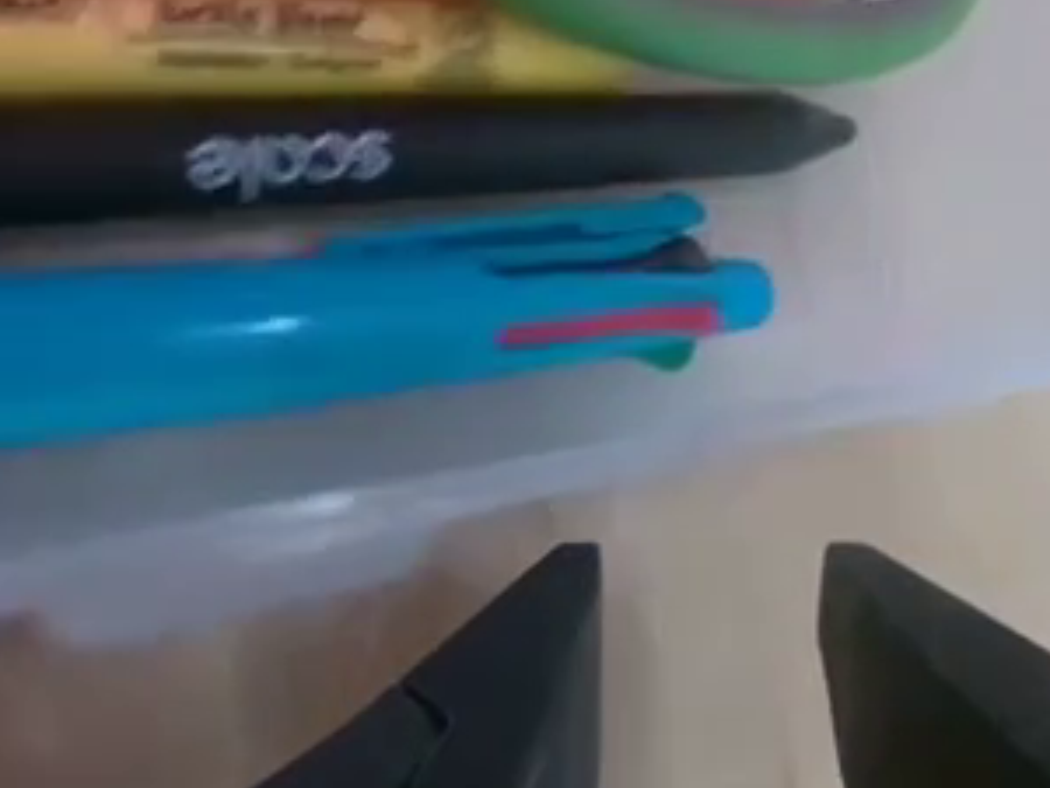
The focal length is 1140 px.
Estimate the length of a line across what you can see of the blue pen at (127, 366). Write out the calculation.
Actual size ≈ 1.3 cm
Endpoints: (118, 268), (133, 429)
Size in the image = √((133 - 118)² + (429 - 268)²) = 162 px
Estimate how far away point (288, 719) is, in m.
0.110
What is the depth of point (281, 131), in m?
0.097
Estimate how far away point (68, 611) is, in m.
0.102
